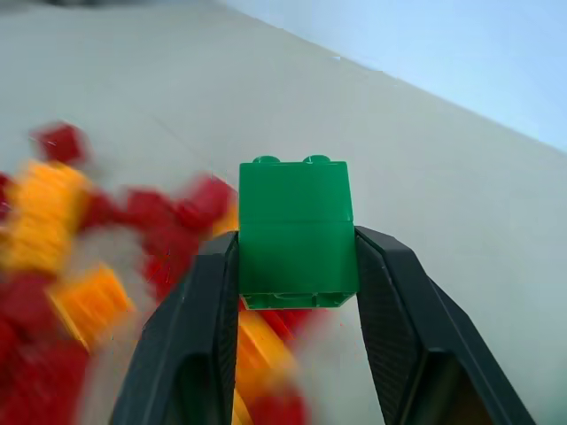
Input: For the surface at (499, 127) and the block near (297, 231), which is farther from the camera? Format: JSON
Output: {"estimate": "surface at (499, 127)"}
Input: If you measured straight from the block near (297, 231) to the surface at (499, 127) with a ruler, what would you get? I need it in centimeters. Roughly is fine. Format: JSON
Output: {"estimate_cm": 48}
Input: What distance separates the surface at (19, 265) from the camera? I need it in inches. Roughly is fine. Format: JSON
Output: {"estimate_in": 8}
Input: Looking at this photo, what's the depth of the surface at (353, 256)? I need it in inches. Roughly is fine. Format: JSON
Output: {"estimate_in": 4}
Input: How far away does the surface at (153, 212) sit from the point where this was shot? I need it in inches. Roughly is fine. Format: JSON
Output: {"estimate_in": 10}
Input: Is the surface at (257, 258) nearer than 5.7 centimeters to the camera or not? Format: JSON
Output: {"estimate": false}
